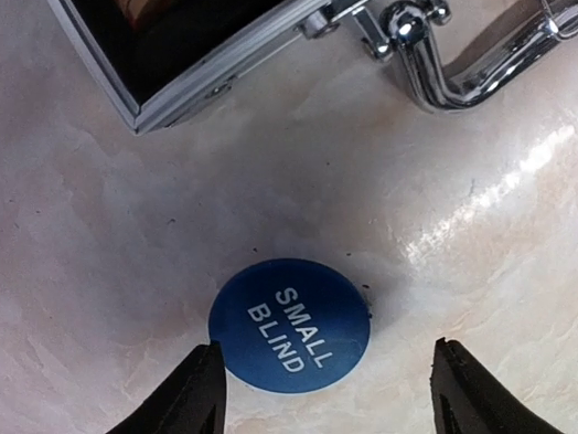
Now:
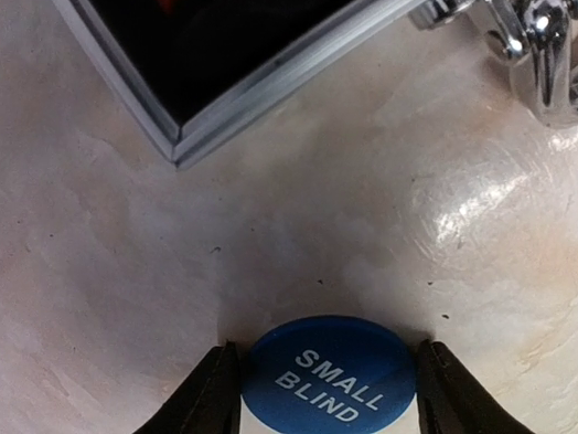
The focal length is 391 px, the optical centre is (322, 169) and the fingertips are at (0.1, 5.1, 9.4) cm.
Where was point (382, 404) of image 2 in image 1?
[328, 362]
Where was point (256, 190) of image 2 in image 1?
[202, 171]
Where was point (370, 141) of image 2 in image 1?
[291, 132]
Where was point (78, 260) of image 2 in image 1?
[59, 233]
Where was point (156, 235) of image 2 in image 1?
[124, 210]
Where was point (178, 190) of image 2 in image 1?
[142, 171]
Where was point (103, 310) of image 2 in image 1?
[77, 279]
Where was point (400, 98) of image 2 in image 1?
[316, 98]
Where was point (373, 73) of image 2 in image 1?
[293, 78]
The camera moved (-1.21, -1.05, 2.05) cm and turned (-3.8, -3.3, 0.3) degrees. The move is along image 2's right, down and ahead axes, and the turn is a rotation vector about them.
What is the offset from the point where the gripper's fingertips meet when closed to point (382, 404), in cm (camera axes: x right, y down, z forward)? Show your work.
Match in image 1: (328, 362)
Lens distortion: too large to triangulate
Estimated depth ≈ 9.2 cm
Right of the camera ≈ 1.6 cm
Down from the camera ≈ 6.4 cm
Offset = (right, down, depth) − fingertips = (1.6, 6.4, 9.2) − (0.1, 5.1, 9.4) = (1.5, 1.3, -0.2) cm
Would the fingertips close on that exact spot? maybe
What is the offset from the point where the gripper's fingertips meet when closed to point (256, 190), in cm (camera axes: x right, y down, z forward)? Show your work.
Match in image 1: (202, 171)
Lens distortion: small
Corrected for the turn = (202, 171) rotated by (3.8, 3.3, -0.3) degrees = (226, 146)
Parallax in y = 146 − 190 = -44 px
Pixels from centre = 146 − 169 = -23 px
Depth = (focal length × move down − pixels from centre × move ahead) ÷ parallax = (391 × (-1.05) − (-23) × 2.05) ÷ (-44) = (-410.55 − (-47.15)) ÷ (-44) = -363.4 ÷ (-44) = 8.3 cm
Right of the camera = (x − centre x) × depth ÷ focal length = (256 − 322) × 8.3 ÷ 391 = -1.4 cm
Down from the camera = (y − centre y) × depth ÷ focal length = (190 − 169) × 8.3 ÷ 391 = 0.4 cm
Offset = (right, down, depth) − fingertips = (-1.4, 0.4, 8.3) − (0.1, 5.1, 9.4) = (-1.5, -4.7, -1.1) cm
Would the fingertips close on that exact spot? no
